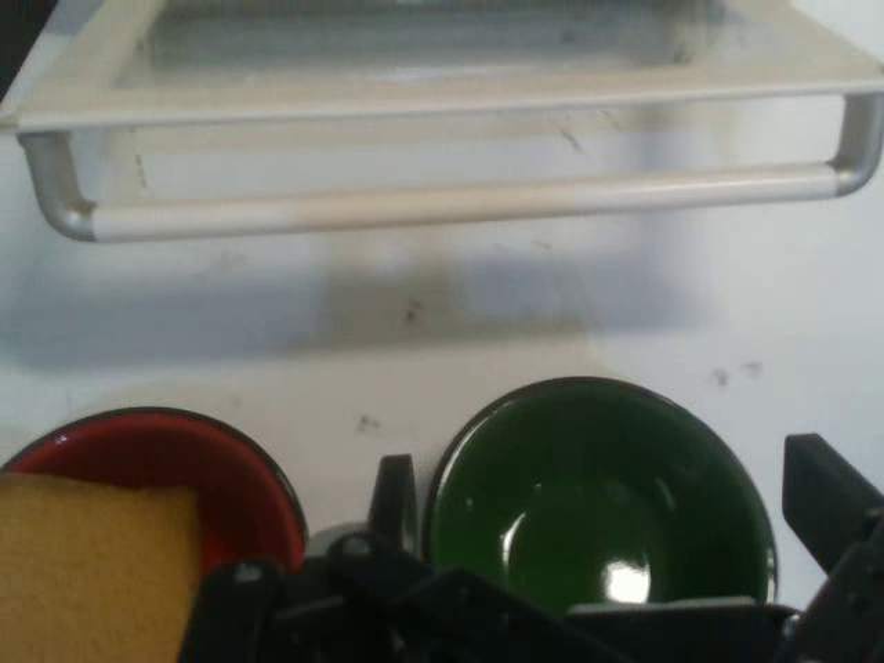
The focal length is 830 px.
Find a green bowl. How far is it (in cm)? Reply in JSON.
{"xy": [601, 489], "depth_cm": 42.7}
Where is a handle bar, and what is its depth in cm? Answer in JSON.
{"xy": [444, 206], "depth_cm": 36.7}
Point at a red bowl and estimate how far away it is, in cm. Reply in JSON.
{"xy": [206, 463], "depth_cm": 39.0}
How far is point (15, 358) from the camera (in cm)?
46.2
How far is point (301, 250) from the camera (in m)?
0.50
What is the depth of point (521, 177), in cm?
52.7
